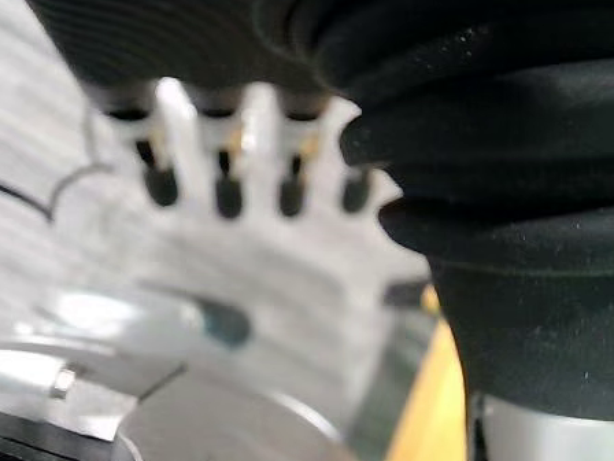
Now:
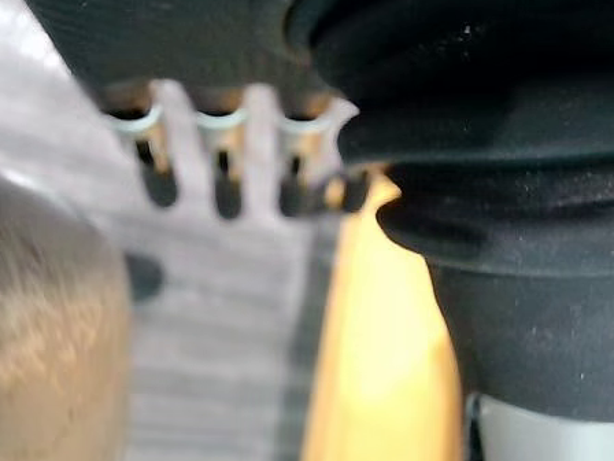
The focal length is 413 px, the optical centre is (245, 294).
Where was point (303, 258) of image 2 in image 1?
[381, 348]
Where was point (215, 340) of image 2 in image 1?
[280, 405]
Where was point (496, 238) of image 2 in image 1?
on the gripper
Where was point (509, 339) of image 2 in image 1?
on the gripper
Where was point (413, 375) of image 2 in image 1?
out of view
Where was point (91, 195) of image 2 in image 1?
[209, 245]
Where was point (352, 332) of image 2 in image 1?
[427, 443]
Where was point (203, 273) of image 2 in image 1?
[286, 338]
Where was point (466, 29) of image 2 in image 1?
on the gripper
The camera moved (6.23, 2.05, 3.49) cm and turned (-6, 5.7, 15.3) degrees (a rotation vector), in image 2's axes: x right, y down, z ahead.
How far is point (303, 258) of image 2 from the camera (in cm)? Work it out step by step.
In image 1: (381, 348)
Lens distortion: small
With the camera's turn undone = (381, 348) rotated by (6, -5.7, -15.3) degrees = (340, 273)
Disparity in x = 340 - 303 = 37 px
Pixels from centre = 340 - 245 = 95 px
Depth = (focal length * move right - pixels from centre * move ahead) / disparity = (413 * 6.23 - 95 * 3.49) / 37 = (2572.99 - 331.55) / 37 = 2241.44 / 37 = 60.6 cm
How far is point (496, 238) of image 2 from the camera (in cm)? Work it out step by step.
In image 1: it moves with the camera, so can't triangulate
Depth by eye ~ 5.4 cm
